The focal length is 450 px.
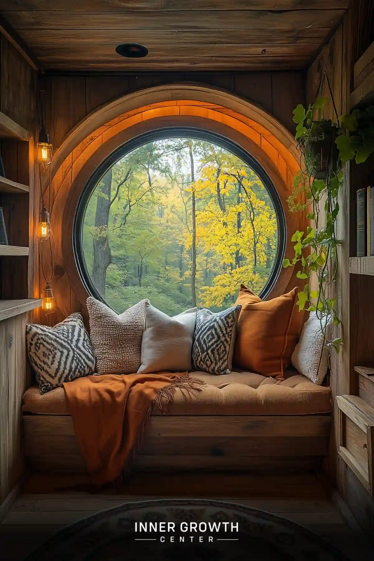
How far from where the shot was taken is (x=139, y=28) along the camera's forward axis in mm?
2484

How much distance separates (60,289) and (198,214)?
1.25m

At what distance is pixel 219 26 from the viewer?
8.08 ft

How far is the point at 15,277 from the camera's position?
2857 millimetres

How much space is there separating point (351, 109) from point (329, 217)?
55cm

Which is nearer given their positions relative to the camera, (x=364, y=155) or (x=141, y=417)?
(x=364, y=155)

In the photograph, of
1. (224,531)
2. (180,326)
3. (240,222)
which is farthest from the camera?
(240,222)

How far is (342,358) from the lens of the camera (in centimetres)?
241

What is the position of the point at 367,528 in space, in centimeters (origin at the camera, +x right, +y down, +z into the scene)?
(81, 111, 203)

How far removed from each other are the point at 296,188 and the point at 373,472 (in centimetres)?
172

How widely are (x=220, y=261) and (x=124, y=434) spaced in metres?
1.68

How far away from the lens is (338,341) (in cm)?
239

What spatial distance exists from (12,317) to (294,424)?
1695 millimetres

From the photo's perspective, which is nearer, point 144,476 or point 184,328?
point 144,476

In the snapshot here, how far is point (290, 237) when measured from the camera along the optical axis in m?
3.30

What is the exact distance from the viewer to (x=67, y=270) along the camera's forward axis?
3277mm

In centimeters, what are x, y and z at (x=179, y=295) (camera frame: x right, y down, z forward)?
(-6, 12, 377)

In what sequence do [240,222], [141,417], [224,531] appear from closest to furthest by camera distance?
[224,531] → [141,417] → [240,222]

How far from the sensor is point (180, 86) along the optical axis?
304 centimetres

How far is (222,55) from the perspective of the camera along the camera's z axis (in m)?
2.82

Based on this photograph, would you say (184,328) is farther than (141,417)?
Yes

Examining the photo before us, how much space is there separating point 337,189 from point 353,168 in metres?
0.13

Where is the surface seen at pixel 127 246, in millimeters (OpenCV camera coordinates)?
(-495, -286, 3752)
